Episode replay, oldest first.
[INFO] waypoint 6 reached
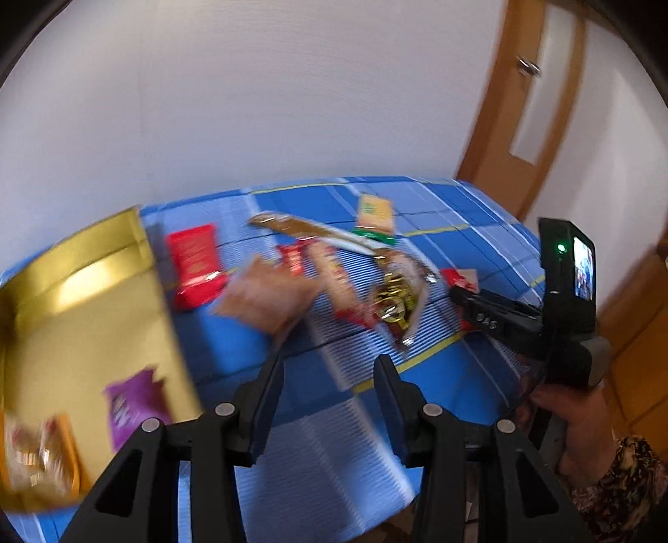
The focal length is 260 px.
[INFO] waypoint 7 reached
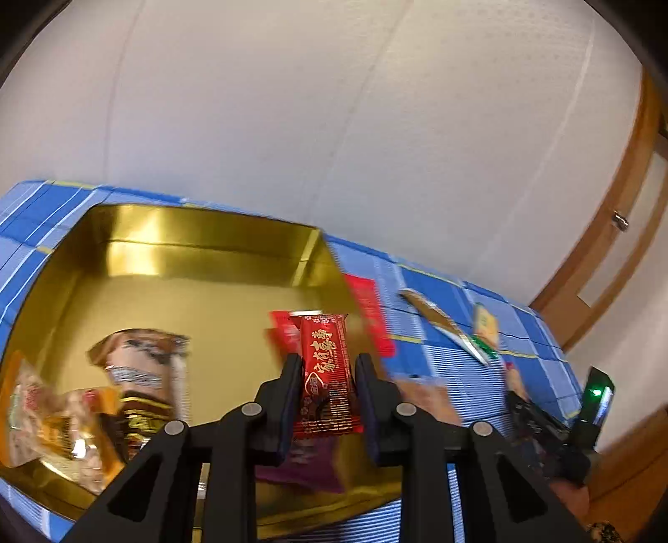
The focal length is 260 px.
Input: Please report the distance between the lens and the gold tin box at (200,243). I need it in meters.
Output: 0.261
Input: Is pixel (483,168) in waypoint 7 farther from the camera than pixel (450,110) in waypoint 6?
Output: nope
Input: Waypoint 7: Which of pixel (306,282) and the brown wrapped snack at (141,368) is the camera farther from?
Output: pixel (306,282)
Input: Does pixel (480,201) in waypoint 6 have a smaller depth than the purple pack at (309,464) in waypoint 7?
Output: nope
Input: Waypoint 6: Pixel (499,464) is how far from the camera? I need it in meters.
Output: 0.044
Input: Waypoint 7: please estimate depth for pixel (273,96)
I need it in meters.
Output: 0.292
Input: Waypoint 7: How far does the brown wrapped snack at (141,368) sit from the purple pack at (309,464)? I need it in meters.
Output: 0.116
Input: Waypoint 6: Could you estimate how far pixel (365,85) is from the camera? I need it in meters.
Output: 0.382
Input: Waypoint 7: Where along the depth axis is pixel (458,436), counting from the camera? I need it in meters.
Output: 0.063
